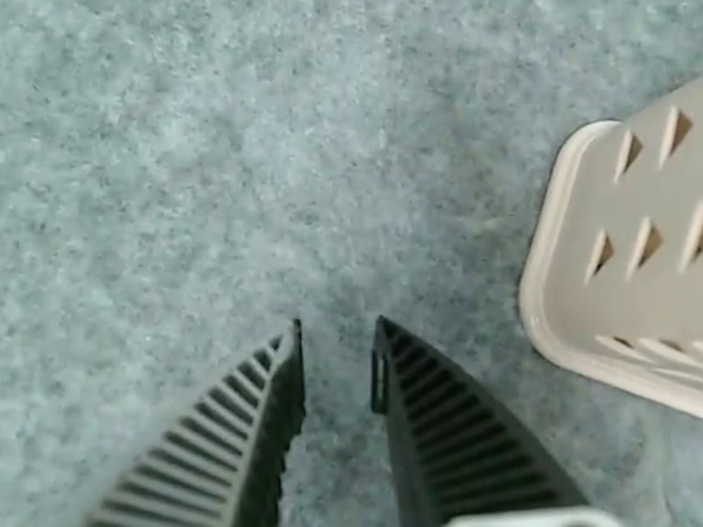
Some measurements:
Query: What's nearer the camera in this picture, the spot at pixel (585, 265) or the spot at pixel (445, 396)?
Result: The spot at pixel (445, 396)
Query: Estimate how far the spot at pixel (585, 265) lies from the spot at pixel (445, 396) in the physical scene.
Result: 5.3 centimeters
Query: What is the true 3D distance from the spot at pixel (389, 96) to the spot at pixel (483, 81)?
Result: 2.5 centimeters
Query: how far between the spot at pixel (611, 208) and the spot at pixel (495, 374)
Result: 4.8 centimeters
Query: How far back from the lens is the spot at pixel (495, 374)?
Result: 15.3 centimeters
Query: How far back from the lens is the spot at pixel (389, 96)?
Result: 15.7 centimeters
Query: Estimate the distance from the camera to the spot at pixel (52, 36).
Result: 14.7 centimeters
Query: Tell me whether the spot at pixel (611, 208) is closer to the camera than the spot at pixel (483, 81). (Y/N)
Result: Y
